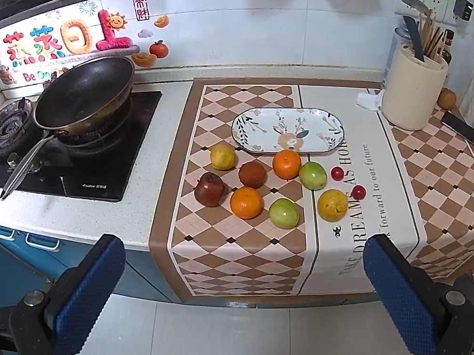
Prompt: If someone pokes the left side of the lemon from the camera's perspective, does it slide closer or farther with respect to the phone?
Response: closer

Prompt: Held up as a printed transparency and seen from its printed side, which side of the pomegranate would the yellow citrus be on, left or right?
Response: right

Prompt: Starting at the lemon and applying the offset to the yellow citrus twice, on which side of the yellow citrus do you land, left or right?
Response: right

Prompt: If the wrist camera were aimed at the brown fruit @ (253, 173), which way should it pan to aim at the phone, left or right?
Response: right

